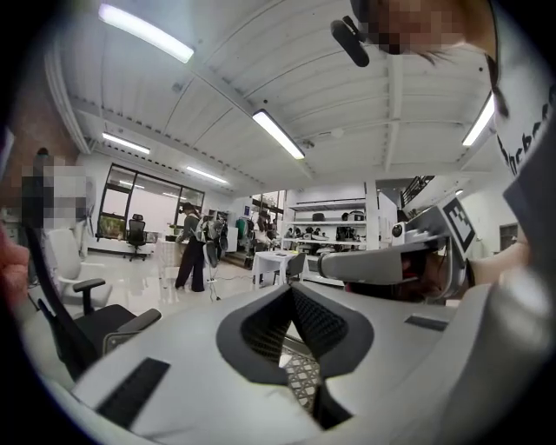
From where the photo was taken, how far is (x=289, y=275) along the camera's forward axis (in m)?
1.940

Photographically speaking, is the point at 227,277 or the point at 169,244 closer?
the point at 169,244

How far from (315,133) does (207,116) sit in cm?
173.7

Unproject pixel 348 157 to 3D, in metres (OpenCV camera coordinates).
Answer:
(1.316, -1.289, 2.476)

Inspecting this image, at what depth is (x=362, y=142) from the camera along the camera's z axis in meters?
1.930

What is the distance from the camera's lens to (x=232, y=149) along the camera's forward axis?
95.12 inches

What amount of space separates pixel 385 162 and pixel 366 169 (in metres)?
0.543

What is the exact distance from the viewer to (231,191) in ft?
15.300

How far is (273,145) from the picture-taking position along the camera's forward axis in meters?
2.305

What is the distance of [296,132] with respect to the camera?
6.354ft

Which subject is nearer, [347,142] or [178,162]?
[347,142]

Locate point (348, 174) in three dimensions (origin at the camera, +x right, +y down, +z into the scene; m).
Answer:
(1.553, -1.108, 2.999)

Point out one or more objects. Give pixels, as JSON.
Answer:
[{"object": "white ceiling", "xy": [347, 95]}]

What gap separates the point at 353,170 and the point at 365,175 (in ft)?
1.059

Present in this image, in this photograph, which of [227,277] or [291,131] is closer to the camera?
[291,131]

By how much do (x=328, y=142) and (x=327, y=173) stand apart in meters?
1.269

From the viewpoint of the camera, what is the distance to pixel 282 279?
1.778 meters

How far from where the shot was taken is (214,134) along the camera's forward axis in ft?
6.374
